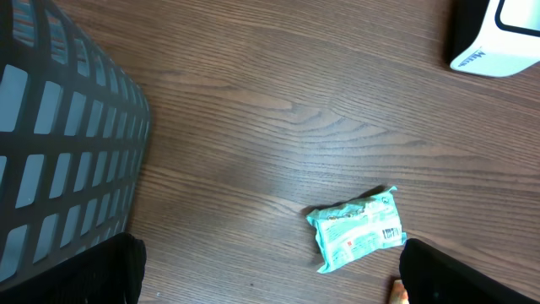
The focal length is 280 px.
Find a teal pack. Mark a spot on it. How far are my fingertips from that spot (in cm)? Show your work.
Where the fingertips would meet: at (268, 250), depth ~ 9.5 cm
Teal pack: at (357, 226), depth ~ 33.4 cm
Ahead = object depth - fingertip depth = 33.4 - 9.5 = 23.9 cm
Right of the fingertips ~ 10.6 cm
Down from the fingertips ~ 5.6 cm
Distance = sqrt(ahead**2 + right**2 + down**2) = sqrt(23.9**2 + 10.6**2 + 5.6**2) = 26.7 cm
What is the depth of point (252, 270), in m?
0.35
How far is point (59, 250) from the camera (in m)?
0.17
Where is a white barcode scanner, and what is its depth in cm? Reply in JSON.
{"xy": [498, 24], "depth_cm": 29.7}
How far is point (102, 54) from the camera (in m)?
0.20
